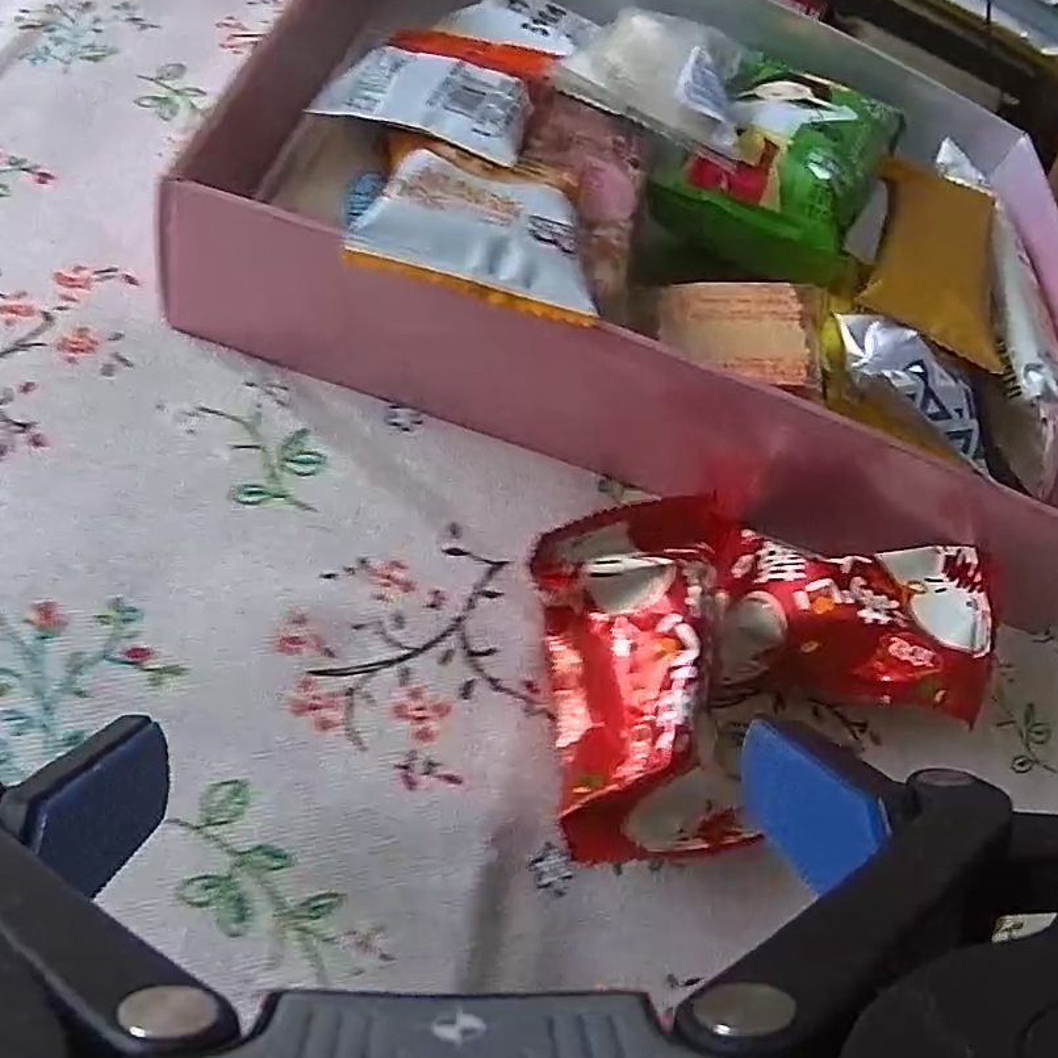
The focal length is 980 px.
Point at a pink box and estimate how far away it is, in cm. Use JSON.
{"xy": [254, 277], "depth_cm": 19.8}
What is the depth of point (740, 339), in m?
0.219
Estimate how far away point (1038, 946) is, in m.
0.060
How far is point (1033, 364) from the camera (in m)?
0.233
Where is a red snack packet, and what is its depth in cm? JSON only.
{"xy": [627, 580], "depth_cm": 17.6}
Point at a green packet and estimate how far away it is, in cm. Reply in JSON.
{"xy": [780, 212], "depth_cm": 24.2}
